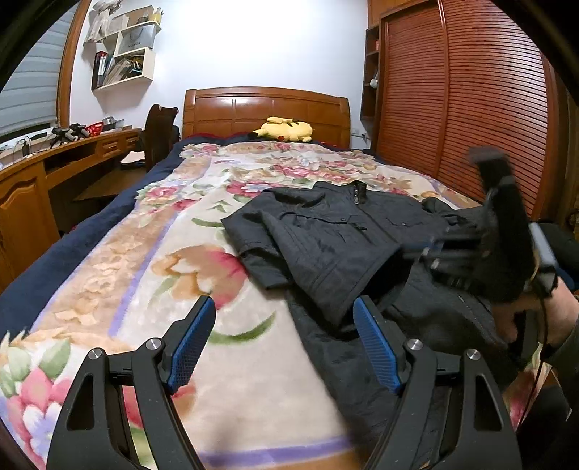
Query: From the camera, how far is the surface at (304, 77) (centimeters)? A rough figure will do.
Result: 149 centimeters
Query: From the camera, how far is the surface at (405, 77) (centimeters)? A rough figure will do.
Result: 99 centimeters
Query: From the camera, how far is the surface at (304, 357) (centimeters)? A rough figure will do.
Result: 19 centimeters
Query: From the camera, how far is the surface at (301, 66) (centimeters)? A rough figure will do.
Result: 144 centimeters
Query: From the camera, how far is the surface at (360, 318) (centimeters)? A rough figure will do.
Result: 10 centimeters
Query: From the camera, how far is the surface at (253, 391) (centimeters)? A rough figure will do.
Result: 16 centimeters
